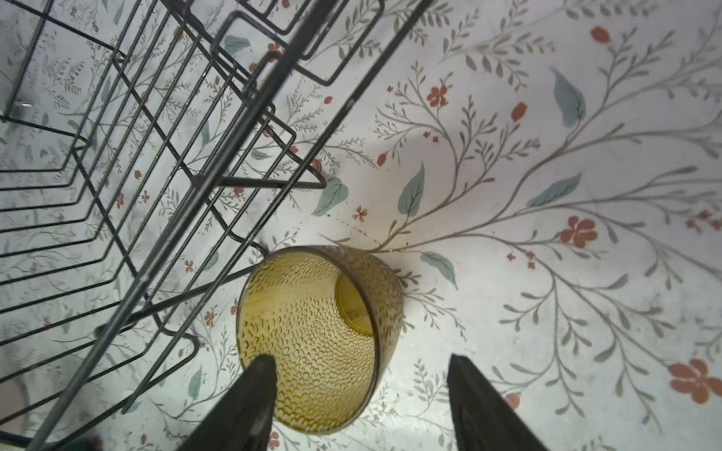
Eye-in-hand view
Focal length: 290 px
Can you tell how far the spot at pixel [440, 282] is from the camera (cm)?
18.2 cm

Find the distance between the spot at pixel [518, 15] and the camera. [cm]
16.2 cm

What's the spatial distance between the spot at pixel [518, 15] and the spot at pixel [680, 212] (cm)?
12.6 cm

The spot at pixel [88, 286] is how far from the camera (cm)?
34.3 cm

In terms of depth, which comes first from the camera: the spot at pixel [536, 405] or the spot at pixel [680, 212]?
the spot at pixel [680, 212]

Camera distance of the spot at pixel [527, 289] (cm)?
16.3 cm

I want to know how far the spot at pixel [403, 160] is from the camera. [cm]
19.0 cm

